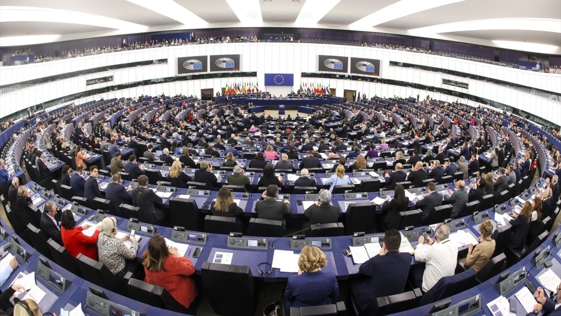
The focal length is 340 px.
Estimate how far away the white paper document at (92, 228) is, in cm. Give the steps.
Endpoints: (84, 224), (101, 224)
True size ≈ 30.4 cm
Size in the image = 101 - 84 = 17 px
Distance from the camera = focal length · true size / size in the image = 340 · 30.4 / 17 = 608.0 cm
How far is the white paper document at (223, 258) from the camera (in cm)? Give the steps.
Endpoints: (213, 256), (232, 258)
True size ≈ 28.1 cm
Size in the image = √((232 - 213)² + (258 - 256)²) = 19 px
Distance from the camera = focal length · true size / size in the image = 340 · 28.1 / 19 = 502.8 cm
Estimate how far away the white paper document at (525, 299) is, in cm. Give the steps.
Endpoints: (518, 290), (532, 310)
True size ≈ 29.1 cm
Size in the image = √((532 - 518)² + (310 - 290)²) = 24 px
Distance from the camera = focal length · true size / size in the image = 340 · 29.1 / 24 = 412.2 cm
